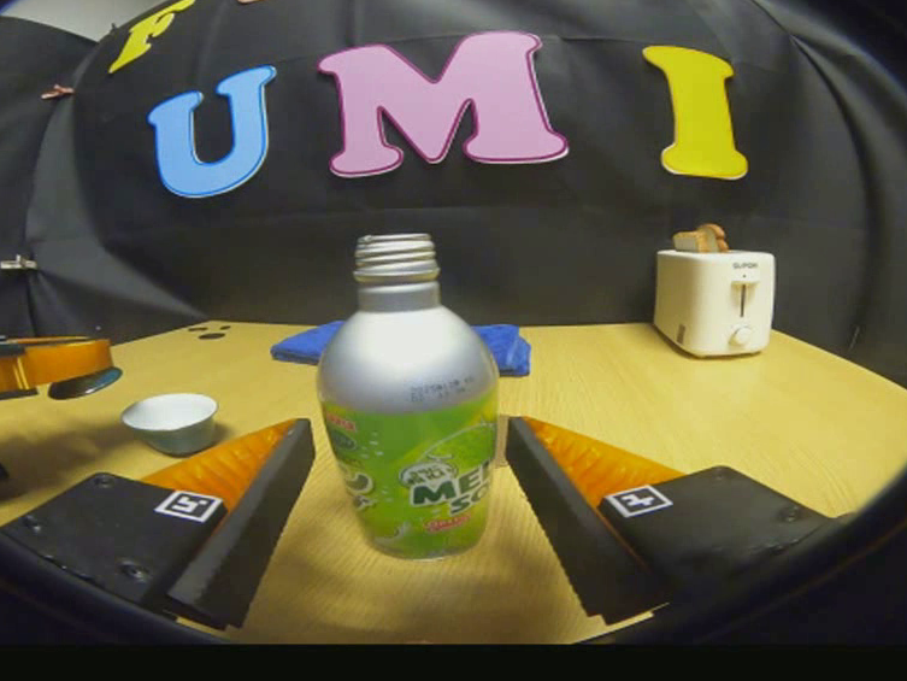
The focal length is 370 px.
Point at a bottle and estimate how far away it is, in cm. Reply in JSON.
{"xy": [406, 364], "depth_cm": 11.6}
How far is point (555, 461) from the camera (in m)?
0.101
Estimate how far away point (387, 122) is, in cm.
48.3
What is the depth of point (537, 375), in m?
0.386
